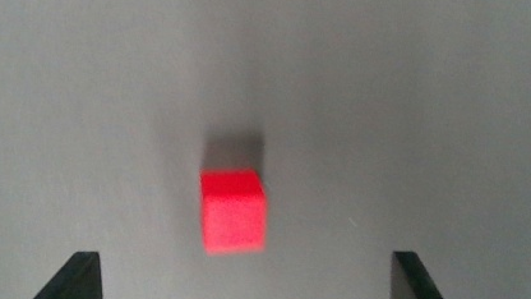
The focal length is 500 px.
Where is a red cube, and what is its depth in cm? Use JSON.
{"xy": [235, 205], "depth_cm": 28.6}
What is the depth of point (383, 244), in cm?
36.0
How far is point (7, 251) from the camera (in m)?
0.299
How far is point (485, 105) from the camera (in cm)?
34.0
